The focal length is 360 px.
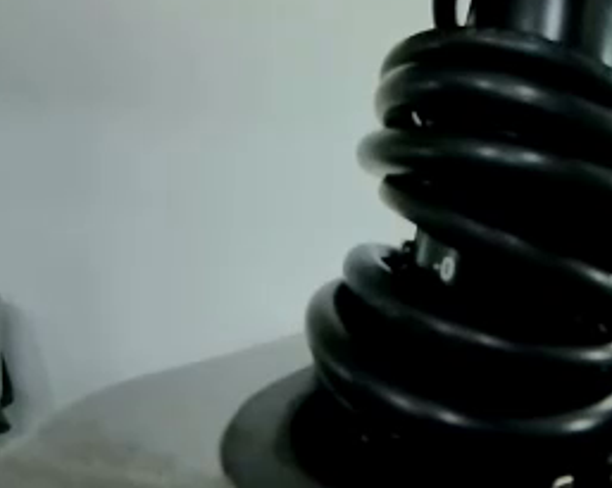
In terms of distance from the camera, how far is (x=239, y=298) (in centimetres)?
95.8

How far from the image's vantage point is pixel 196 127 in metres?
0.889

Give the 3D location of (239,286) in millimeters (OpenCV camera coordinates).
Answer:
(-159, 103, 952)

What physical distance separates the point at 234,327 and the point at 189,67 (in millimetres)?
628

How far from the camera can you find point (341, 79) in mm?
820

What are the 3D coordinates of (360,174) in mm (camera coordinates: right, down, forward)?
(124, -161, 862)

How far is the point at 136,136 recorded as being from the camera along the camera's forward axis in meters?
0.914

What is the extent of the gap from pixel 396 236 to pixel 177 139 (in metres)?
0.576

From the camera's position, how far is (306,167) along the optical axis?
874mm

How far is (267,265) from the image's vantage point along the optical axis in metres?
0.933

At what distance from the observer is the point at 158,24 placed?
854 millimetres

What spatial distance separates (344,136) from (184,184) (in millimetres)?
399

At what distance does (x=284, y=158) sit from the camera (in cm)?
87.7

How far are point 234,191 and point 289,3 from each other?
18.75 inches

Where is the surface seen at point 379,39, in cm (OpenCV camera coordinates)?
(15.1, -49.6, 78.5)

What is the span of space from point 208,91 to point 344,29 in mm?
364

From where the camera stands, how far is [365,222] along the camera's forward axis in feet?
2.903
